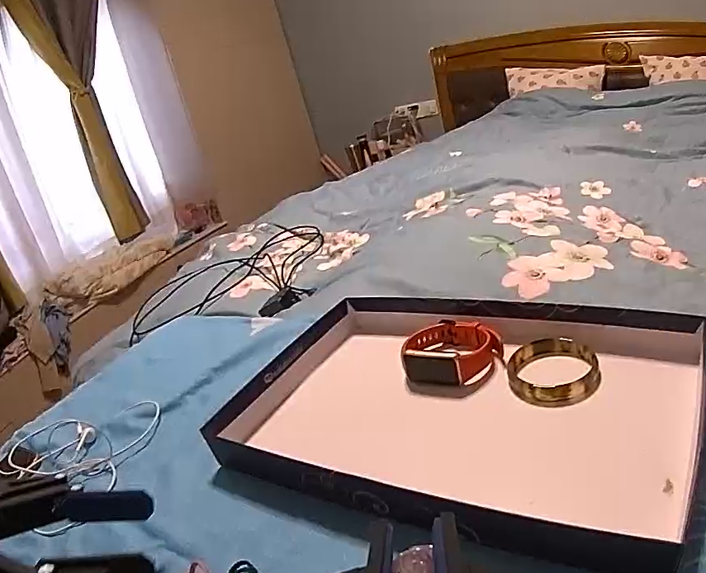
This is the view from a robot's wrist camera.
Prompt: Given the spot at pixel (413, 48) and the spot at pixel (531, 405), return the one farther from the camera.
Response: the spot at pixel (413, 48)

Prompt: I'm trying to figure out if the spot at pixel (151, 546) or the spot at pixel (699, 41) is closer to the camera. Which?
Response: the spot at pixel (151, 546)

Prompt: Distance from the spot at pixel (413, 48) to the spot at pixel (699, 41) in feet?
Response: 4.6 ft

Prompt: What's the length of the vector from the spot at pixel (12, 201) to the spot at pixel (151, 546) in feet?
Response: 8.1 ft

Prompt: Tell me how far it is between the spot at pixel (216, 54) and the spot at pixel (531, 405). In feet, please.
Response: 9.2 ft

Prompt: How much larger is the depth of the spot at pixel (216, 54) than that of the spot at pixel (530, 426) in feet?
Response: 7.5 ft

Prompt: Find the depth of the spot at pixel (12, 201). In feet, please.
Response: 6.9 ft

